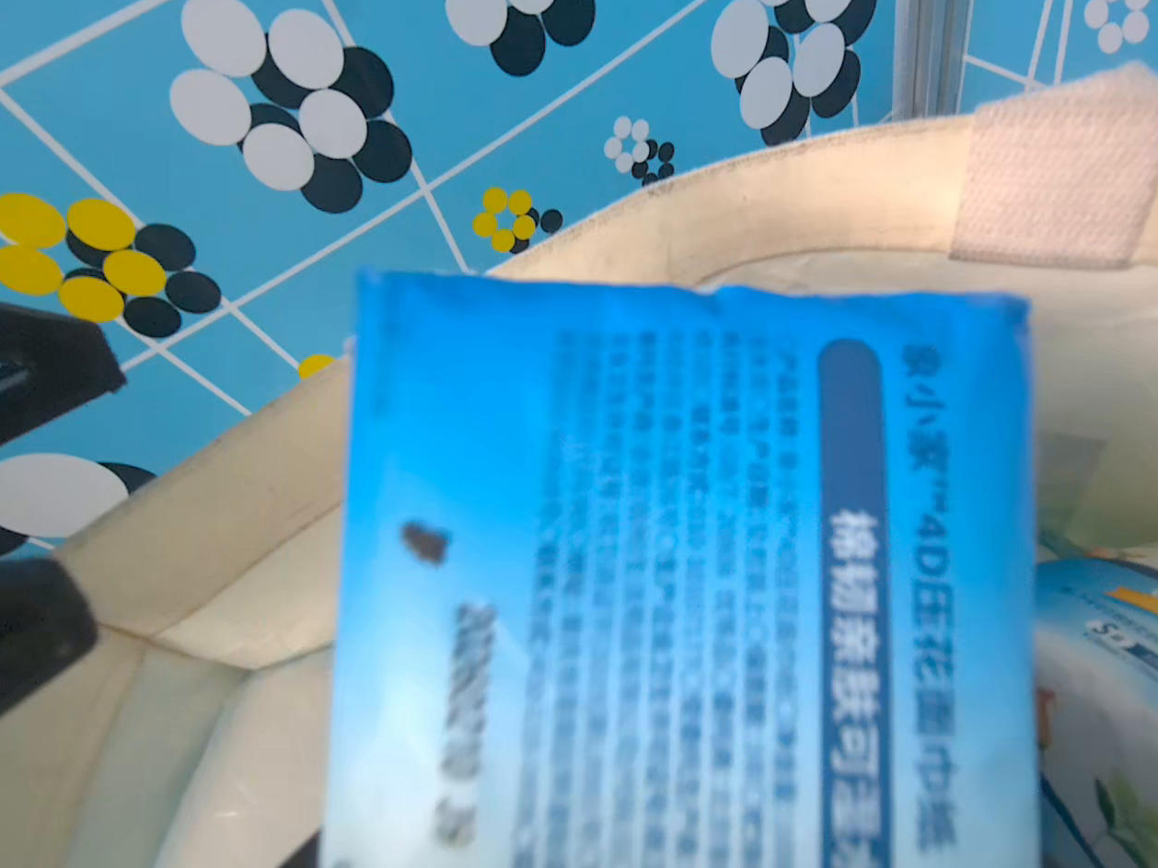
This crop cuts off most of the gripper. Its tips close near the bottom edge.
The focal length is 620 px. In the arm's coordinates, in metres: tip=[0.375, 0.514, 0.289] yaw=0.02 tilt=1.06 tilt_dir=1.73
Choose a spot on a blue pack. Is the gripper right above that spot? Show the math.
Blue pack: at (684, 656)
Going straight down, the gripper lands at: (649, 832)
Error right in the picture ≈ 0.014 m
Error up in the picture ≈ 0.012 m
Picture right, in the arm's axes = (cos(yaw), sin(yaw)) = (cos(0.02), sin(0.02)) = (1.000, 0.020)
Picture up, in the arm's axes = (-sin(yaw), cos(yaw)) = (-0.020, 1.000)
Move = error right × picture right + error up × picture up = 0.014 × (1.000, 0.020) + 0.012 × (-0.020, 1.000) = (0.014, 0.012) m
New position = tip + move = (0.375, 0.514) + (0.014, 0.012) = (0.389, 0.526) m
Length of the move = √(0.014² + 0.012²) = 0.018 m
Lined up (within 0.02 m)? 0.018 < 0.02, so yes
